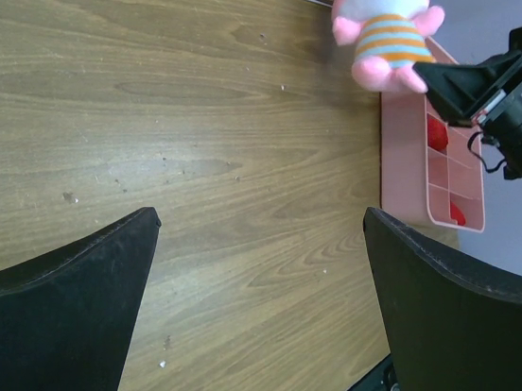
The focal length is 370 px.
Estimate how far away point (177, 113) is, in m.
0.362
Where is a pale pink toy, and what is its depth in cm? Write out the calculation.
Location: (382, 13)
Opposite edges: (332, 15), (424, 37)
Size in the image = sqrt((424 - 332)^2 + (37 - 15)^2) = 95 px
True size ≈ 11.6 cm
Distance from the camera = focal length * true size / size in the image = 370 * 11.6 / 95 = 45.2 cm
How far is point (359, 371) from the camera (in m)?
0.512
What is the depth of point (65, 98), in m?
0.294
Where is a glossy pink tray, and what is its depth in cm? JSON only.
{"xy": [425, 178], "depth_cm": 53.6}
